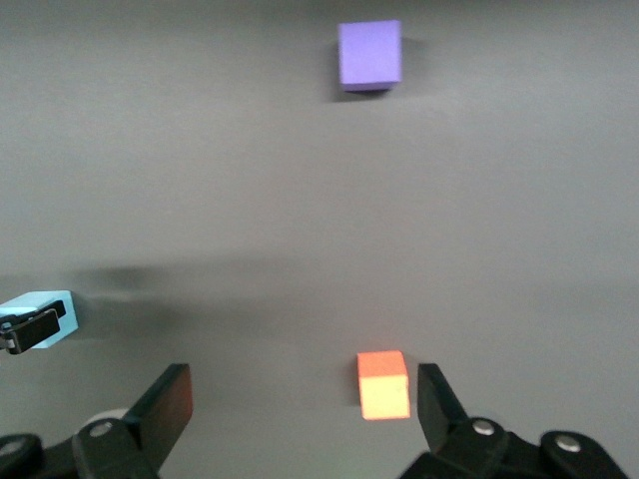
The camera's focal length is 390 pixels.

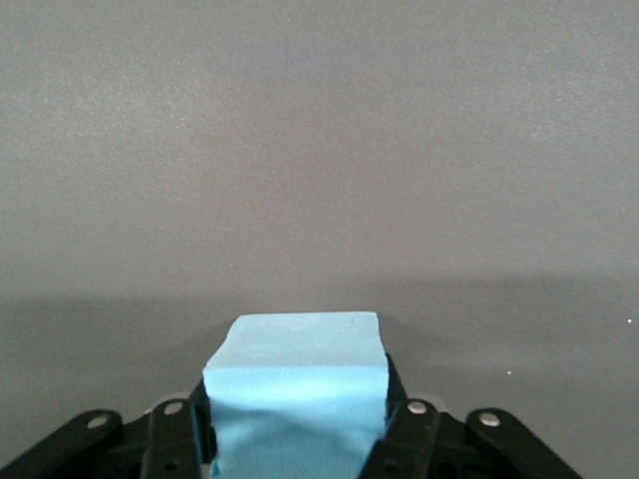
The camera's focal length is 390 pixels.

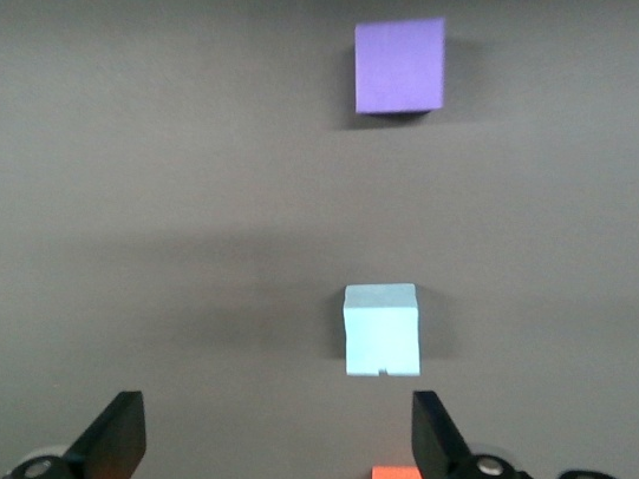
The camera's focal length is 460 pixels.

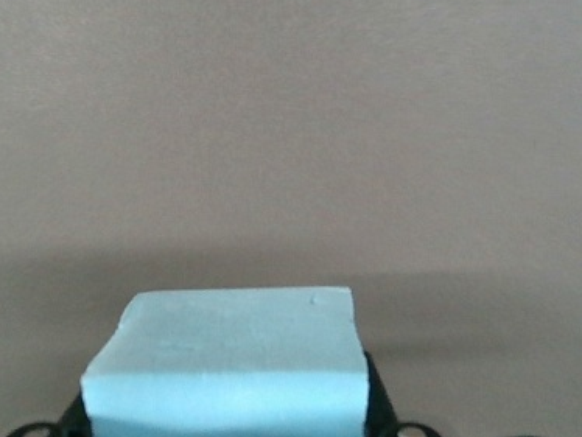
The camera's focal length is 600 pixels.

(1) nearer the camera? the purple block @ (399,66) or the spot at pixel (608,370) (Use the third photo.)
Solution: The purple block @ (399,66) is closest.
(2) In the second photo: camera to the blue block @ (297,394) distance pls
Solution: 0.120 m or so.
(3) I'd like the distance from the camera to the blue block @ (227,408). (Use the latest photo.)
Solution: 0.120 m, roughly.
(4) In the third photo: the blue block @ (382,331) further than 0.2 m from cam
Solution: Yes
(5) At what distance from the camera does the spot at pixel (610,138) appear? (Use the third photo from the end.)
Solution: I'd say 0.165 m.
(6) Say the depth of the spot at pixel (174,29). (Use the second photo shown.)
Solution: Estimated at 0.158 m.
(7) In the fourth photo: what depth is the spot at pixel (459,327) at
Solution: I'd say 0.259 m.
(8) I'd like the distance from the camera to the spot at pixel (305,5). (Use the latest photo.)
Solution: Somewhere near 0.238 m.
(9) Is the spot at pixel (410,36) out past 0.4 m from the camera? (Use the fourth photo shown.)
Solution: No
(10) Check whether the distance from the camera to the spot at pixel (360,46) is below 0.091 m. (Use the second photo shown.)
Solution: No
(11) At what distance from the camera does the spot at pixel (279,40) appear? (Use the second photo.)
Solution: The camera is 0.159 m from the spot at pixel (279,40).
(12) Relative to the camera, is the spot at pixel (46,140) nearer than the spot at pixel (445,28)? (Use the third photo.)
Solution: No
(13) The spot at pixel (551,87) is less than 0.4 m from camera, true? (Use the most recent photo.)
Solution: Yes
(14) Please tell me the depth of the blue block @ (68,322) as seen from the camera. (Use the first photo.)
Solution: Maybe 0.534 m.
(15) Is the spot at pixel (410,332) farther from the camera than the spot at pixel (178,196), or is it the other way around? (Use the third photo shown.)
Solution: The spot at pixel (178,196) is further away.
